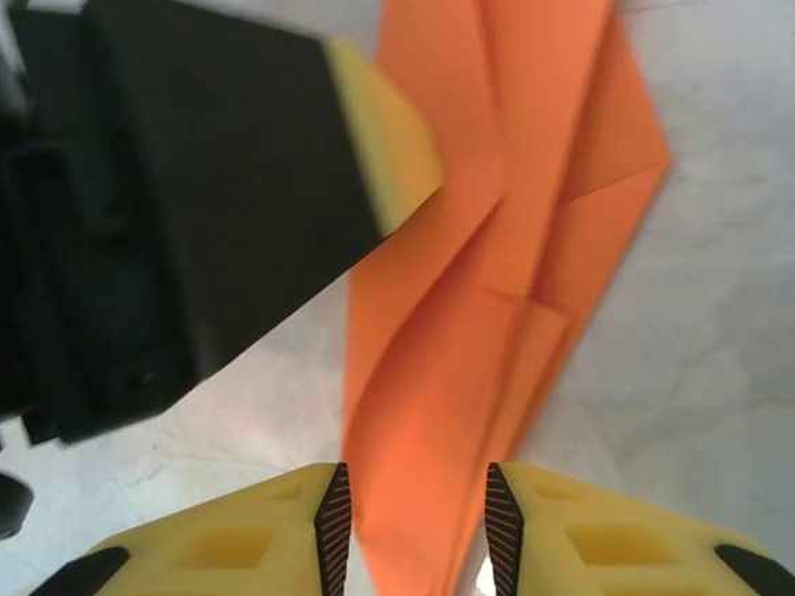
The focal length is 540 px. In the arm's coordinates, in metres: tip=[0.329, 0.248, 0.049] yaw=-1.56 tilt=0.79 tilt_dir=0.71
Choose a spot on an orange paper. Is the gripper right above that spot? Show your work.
Orange paper: at (475, 301)
Going straight down, the gripper lands at: (506, 454)
Offset right in the picture ≈ -0.005 m
Offset up in the picture ≈ 0.036 m
Picture right, in the arm's axes = (cos(yaw), sin(yaw)) = (cos(-1.56), sin(-1.56)) = (0.011, -1.000)
Picture up, in the arm's axes = (-sin(yaw), cos(yaw)) = (1.000, 0.011)
Move = offset right * picture right + offset up * picture up = -0.005 * (0.011, -1.000) + 0.036 * (1.000, 0.011) = (0.036, 0.005) m
New position = tip + move = (0.329, 0.248) + (0.036, 0.005) = (0.365, 0.253) m
Length of the move = sqrt(0.036^2 + 0.005^2) = 0.036 m
Lined up (within 0.02 m)? 0.036 >= 0.02, so no
